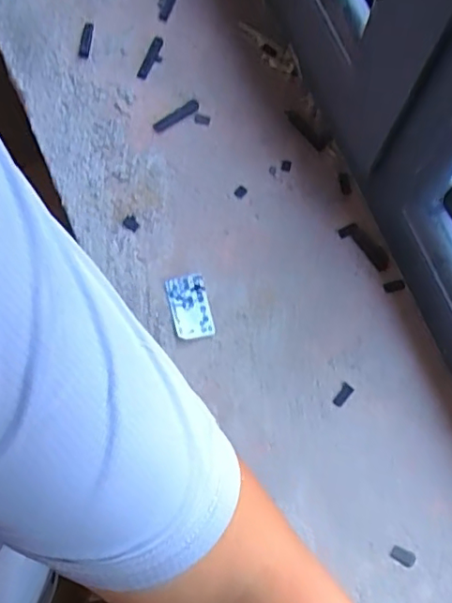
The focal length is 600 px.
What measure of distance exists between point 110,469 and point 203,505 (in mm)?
49

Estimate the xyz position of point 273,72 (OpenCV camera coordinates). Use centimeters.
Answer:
(4.2, -20.0, 54.6)

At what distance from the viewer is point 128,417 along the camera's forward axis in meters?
0.217

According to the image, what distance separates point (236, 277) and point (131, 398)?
270 mm

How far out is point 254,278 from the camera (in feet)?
1.585

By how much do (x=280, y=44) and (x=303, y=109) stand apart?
5.8cm

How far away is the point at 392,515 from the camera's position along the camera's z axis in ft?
1.416

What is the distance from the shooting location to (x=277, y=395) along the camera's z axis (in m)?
0.457

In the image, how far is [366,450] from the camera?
44.6cm

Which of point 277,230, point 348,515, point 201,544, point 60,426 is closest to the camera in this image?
point 60,426

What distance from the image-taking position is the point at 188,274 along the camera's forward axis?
1.557 ft

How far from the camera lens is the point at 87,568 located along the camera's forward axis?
21.8cm

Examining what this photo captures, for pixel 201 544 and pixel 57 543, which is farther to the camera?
pixel 201 544

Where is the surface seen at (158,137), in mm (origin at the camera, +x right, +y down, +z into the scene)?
(-57, -138, 522)

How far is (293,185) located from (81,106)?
190 mm

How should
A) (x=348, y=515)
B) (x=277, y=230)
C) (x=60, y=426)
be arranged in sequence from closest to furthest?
(x=60, y=426) → (x=348, y=515) → (x=277, y=230)

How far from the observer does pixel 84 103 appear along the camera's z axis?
525 millimetres

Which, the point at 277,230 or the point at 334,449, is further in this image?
the point at 277,230

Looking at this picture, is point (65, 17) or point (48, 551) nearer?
point (48, 551)

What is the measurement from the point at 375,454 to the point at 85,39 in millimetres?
426

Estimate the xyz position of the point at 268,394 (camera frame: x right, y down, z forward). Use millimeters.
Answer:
(33, 72, 457)

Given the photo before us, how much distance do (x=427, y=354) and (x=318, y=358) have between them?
0.282 ft

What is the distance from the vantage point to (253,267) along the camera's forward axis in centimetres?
48.7
